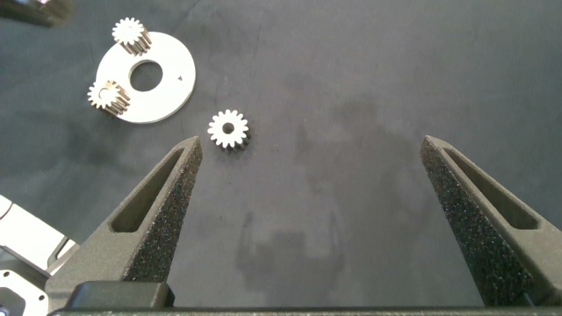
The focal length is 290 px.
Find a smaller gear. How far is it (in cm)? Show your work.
Position in the image: (108, 99)
Edges: (103, 110), (115, 81)
Apparent size = √((115 − 103)² + (110 − 81)²) = 31 px
Actual size ≈ 4.0 cm
Distance from the camera = focal length × actual size / apparent size = 290 × 4.0 / 31 = 37.4 cm
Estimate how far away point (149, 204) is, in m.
0.089
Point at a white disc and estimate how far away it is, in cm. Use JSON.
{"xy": [154, 104], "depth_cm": 38.7}
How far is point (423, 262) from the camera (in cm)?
34.9
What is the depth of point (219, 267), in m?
0.349
